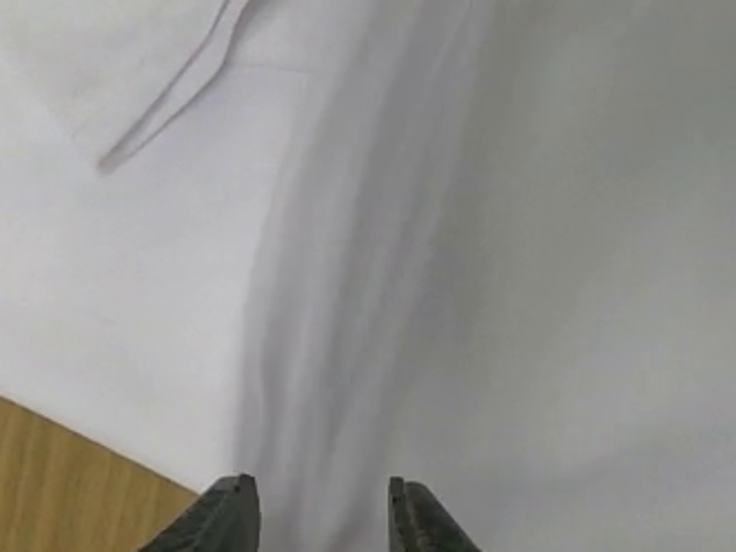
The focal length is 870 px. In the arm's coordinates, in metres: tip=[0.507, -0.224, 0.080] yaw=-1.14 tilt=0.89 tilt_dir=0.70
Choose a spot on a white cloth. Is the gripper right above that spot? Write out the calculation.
White cloth: pixel (601, 198)
Where the gripper would land: (400, 462)
Gap right in the picture ≈ 0.045 m
Gap up in the picture ≈ 0.057 m
Picture right, in the arm's axes = (cos(yaw), sin(yaw)) = (cos(-1.14), sin(-1.14)) = (0.418, -0.909)
Picture up, in the arm's axes = (-sin(yaw), cos(yaw)) = (0.909, 0.418)
Move = gap right × picture right + gap up × picture up = 0.045 × (0.418, -0.909) + 0.057 × (0.909, 0.418) = (0.071, -0.017) m
Target = tip + move = (0.507, -0.224) + (0.071, -0.017) = (0.578, -0.241) m
Length of the move = √(0.071² + (-0.017)²) = 0.073 m
Lined up (within 0.02 m)? 0.073 ≥ 0.02, so no
